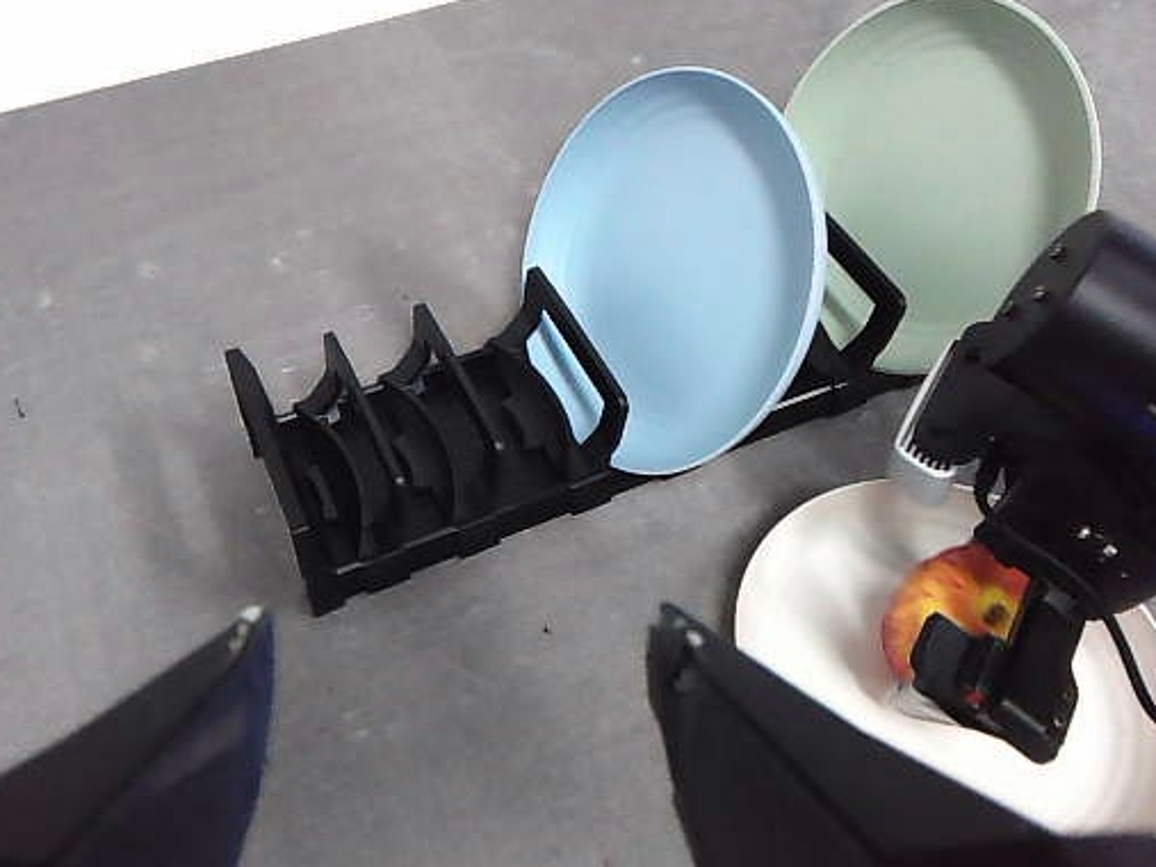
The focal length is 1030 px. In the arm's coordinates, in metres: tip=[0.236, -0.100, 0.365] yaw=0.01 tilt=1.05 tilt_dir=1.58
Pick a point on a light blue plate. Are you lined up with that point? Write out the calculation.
Light blue plate: pixel (676, 274)
Going straight down, the gripper lands: below the picture
Error right in the picture ~ 0.105 m
Error up in the picture ~ 0.349 m
Picture right, in the arm's axes = (cos(yaw), sin(yaw)) = (cos(0.01), sin(0.01)) = (1.000, 0.010)
Picture up, in the arm's axes = (-sin(yaw), cos(yaw)) = (-0.010, 1.000)
Move = error right * picture right + error up * picture up = 0.105 * (1.000, 0.010) + 0.349 * (-0.010, 1.000) = (0.102, 0.350) m
Goal = tip + move = (0.236, -0.100) + (0.102, 0.350) = (0.338, 0.250) m
Length of the move = sqrt(0.102**2 + 0.350**2) = 0.365 m
Lined up (within 0.02 m)? 0.365 >= 0.02, so no
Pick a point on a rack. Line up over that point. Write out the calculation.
Rack: pixel (425, 446)
Going straight down, the gripper lands: below the picture
Error right in the picture ~ -0.026 m
Error up in the picture ~ 0.299 m
Picture right, in the arm's axes = (cos(yaw), sin(yaw)) = (cos(0.01), sin(0.01)) = (1.000, 0.010)
Picture up, in the arm's axes = (-sin(yaw), cos(yaw)) = (-0.010, 1.000)
Move = error right * picture right + error up * picture up = -0.026 * (1.000, 0.010) + 0.299 * (-0.010, 1.000) = (-0.029, 0.299) m
Goal = tip + move = (0.236, -0.100) + (-0.029, 0.299) = (0.207, 0.199) m
Length of the move = sqrt((-0.029)**2 + 0.299**2) = 0.300 m
Already lined up (within 0.02 m)? 0.300 >= 0.02, so no
